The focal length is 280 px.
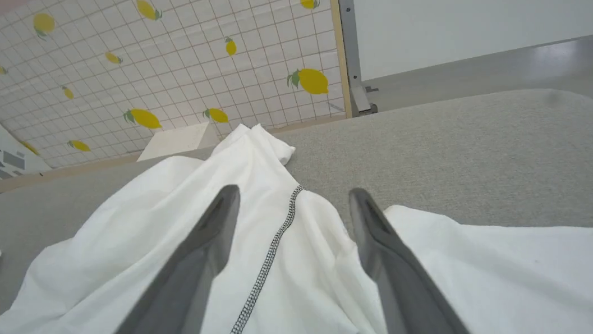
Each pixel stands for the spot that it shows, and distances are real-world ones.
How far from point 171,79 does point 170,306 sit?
0.915 metres

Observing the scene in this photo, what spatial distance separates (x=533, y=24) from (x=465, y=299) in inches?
43.61

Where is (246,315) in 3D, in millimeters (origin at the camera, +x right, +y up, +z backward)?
(-37, -110, -200)

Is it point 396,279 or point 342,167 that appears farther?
point 342,167

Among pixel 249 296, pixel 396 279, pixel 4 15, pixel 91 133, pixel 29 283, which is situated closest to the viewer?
pixel 396 279

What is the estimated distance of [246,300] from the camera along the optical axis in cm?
20.9

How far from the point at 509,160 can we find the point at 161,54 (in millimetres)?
860

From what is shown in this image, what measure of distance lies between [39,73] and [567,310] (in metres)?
1.262

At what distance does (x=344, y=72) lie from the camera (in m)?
0.811

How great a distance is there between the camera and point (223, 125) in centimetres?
95.9

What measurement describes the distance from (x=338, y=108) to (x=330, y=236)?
71.1cm

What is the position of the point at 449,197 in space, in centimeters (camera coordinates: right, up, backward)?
(13.1, -2.7, -24.1)

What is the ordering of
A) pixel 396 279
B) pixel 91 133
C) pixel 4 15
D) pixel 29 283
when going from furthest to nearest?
1. pixel 91 133
2. pixel 4 15
3. pixel 29 283
4. pixel 396 279

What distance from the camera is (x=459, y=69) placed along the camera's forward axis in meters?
0.992

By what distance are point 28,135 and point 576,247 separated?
1509 millimetres

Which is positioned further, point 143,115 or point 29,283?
point 143,115

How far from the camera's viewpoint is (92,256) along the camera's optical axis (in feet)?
0.783

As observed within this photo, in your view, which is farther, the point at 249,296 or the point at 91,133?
the point at 91,133

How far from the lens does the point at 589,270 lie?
0.178 metres

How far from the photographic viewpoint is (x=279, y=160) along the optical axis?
1.027 feet

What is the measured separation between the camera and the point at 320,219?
0.818 feet

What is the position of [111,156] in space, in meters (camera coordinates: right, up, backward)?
(-0.748, 0.041, -1.079)

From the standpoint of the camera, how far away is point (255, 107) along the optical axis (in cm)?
90.4
